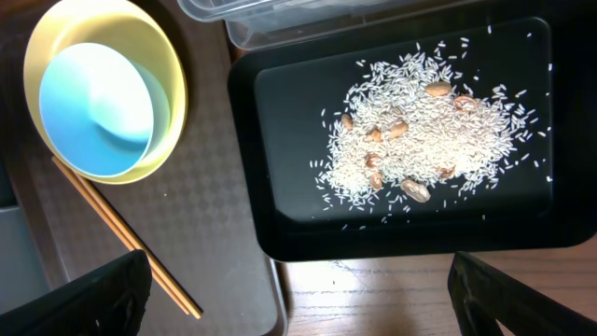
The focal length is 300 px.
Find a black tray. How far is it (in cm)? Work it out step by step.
Pixel: (293, 79)
Endpoints: (410, 18), (423, 253)
Apparent span = sqrt((423 - 410)**2 + (253 - 18)**2) = 235 px
True span ~ 20.1 cm
Depth = focal length * true span / apparent span = 300 * 20.1 / 235 = 25.7 cm
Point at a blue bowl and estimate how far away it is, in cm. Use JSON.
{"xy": [96, 108], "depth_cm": 31.9}
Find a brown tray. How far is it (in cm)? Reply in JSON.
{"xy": [183, 208], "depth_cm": 33.0}
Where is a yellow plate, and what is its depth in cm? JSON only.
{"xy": [108, 22], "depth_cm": 29.9}
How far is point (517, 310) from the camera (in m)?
0.067
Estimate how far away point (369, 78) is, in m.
0.267
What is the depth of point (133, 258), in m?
0.088
